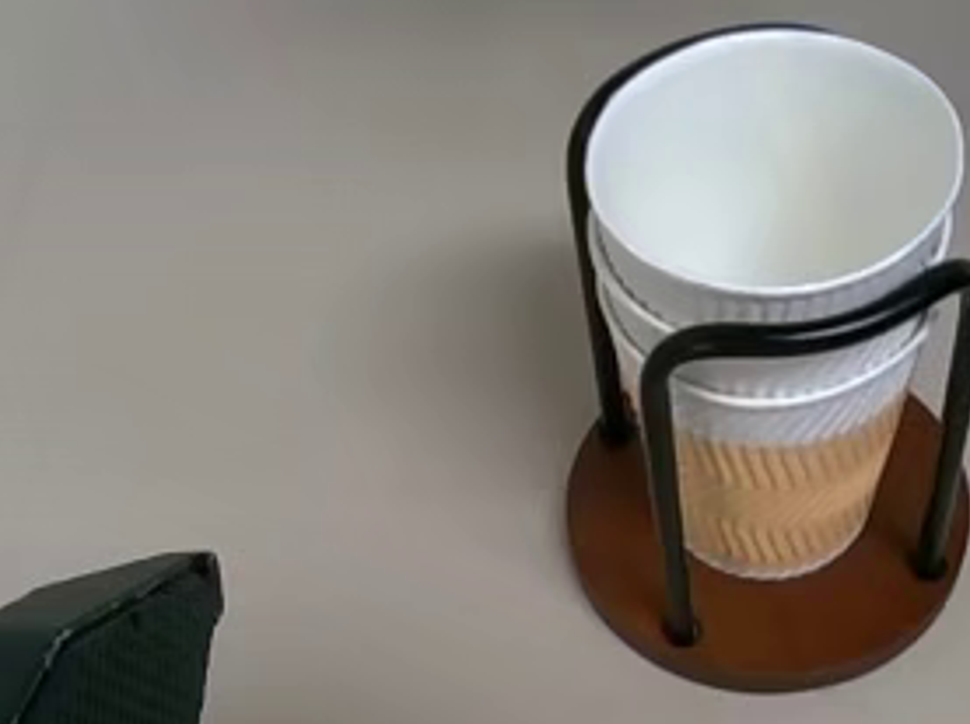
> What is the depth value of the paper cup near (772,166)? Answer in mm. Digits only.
295
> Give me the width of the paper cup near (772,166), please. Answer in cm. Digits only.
7.2
